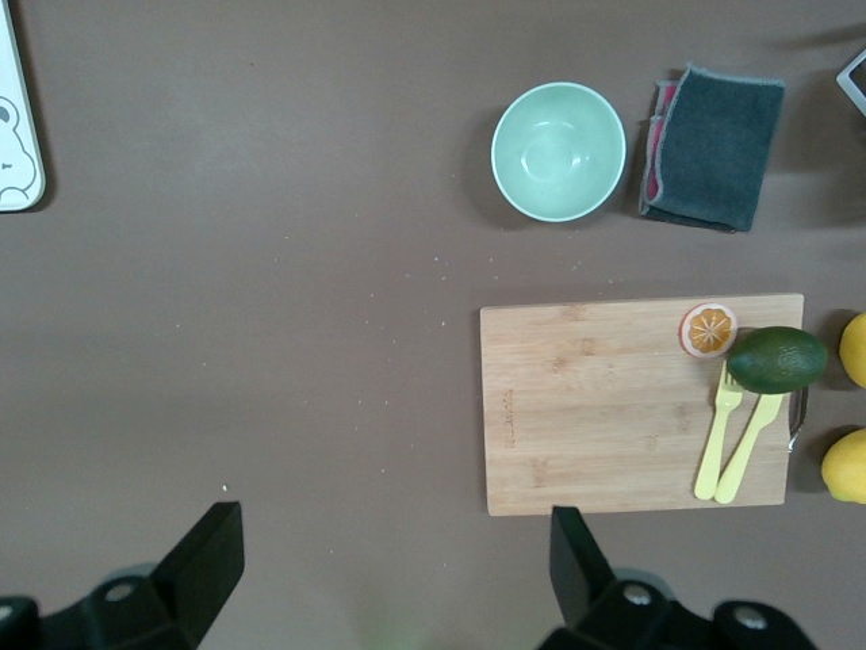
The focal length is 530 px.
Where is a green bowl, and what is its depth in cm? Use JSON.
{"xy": [558, 152], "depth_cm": 50.5}
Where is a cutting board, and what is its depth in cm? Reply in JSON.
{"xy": [600, 405], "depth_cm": 55.6}
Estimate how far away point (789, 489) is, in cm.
58.3
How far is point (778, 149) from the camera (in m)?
0.509
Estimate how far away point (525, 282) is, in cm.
54.6
